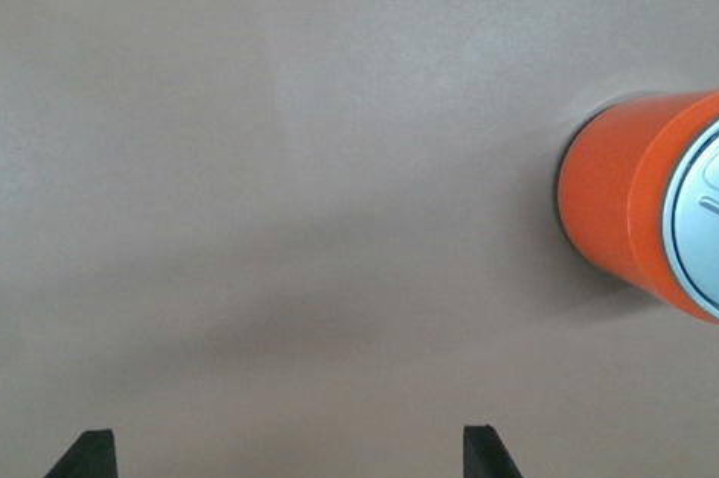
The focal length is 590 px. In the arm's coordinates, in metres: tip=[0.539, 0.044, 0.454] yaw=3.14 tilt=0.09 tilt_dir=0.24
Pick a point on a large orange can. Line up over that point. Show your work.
Large orange can: at (686, 189)
Going straight down, the gripper lands at: (355, 218)
Error right in the image ≈ 0.232 m
Error up in the image ≈ 0.045 m
Image right, in the arm's axes = (cos(yaw), sin(yaw)) = (cos(3.14), sin(3.14)) = (-1.000, 0.002)
Image up, in the arm's axes = (-sin(yaw), cos(yaw)) = (-0.002, -1.000)
Move = error right × image right + error up × image up = 0.232 × (-1.000, 0.002) + 0.045 × (-0.002, -1.000) = (-0.232, -0.045) m
New position = tip + move = (0.539, 0.044) + (-0.232, -0.045) = (0.307, -0.001) m
Distance to move = √((-0.232)² + (-0.045)²) = 0.236 m
Lined up already (within 0.02 m)? 0.236 ≥ 0.02, so no
